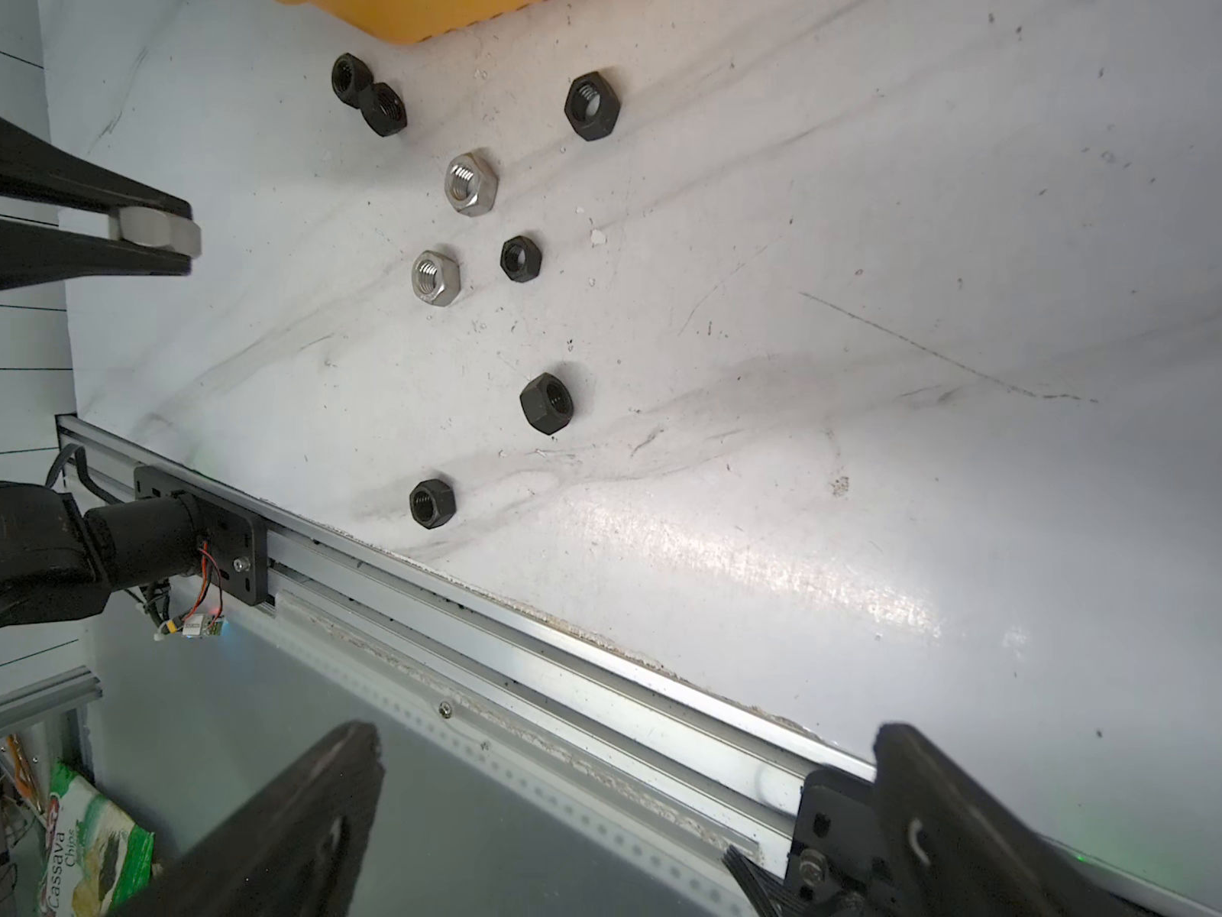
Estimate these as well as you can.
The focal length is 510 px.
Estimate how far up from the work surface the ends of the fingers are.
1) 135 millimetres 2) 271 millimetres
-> 1
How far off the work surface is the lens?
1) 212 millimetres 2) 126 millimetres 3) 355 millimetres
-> 1
